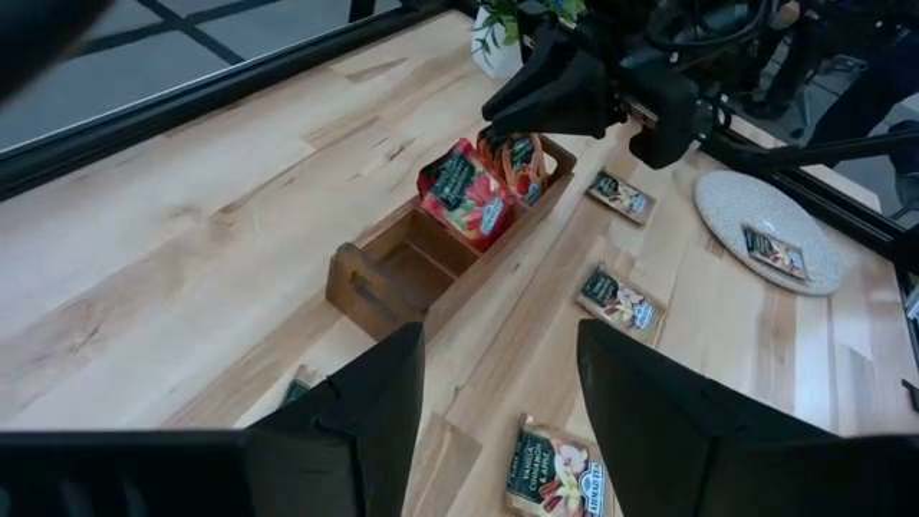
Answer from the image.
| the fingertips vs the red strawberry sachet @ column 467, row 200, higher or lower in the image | lower |
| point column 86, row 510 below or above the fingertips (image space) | below |
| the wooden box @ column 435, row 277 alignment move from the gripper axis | 3.2 cm left / 8.2 cm down |
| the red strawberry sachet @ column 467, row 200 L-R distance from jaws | 0.7 cm left |
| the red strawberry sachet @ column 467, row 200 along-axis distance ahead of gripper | 26.2 cm |
